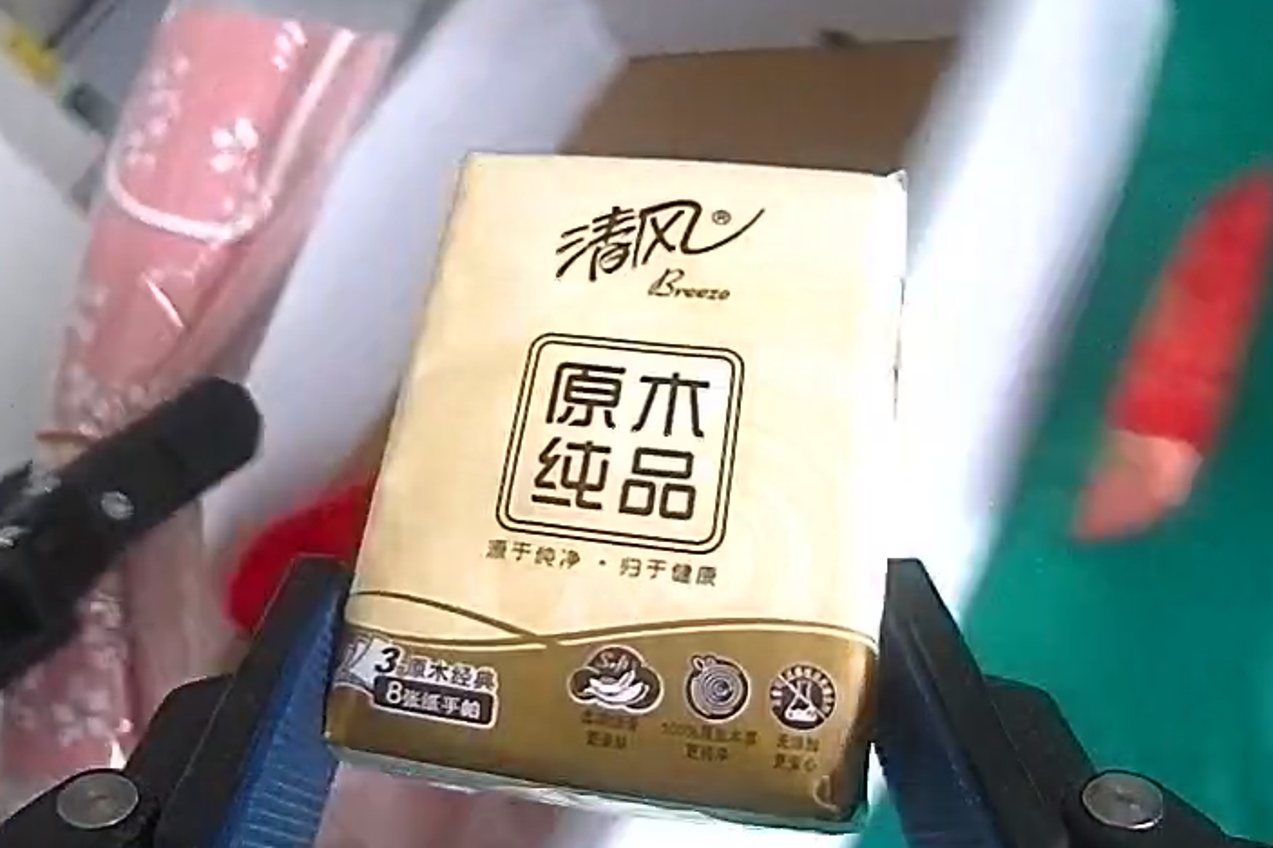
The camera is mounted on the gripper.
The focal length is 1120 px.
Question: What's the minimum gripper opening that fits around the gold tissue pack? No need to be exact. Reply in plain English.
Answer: Looks like 51 millimetres.

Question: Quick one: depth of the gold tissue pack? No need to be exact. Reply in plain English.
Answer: Somewhere near 101 millimetres.

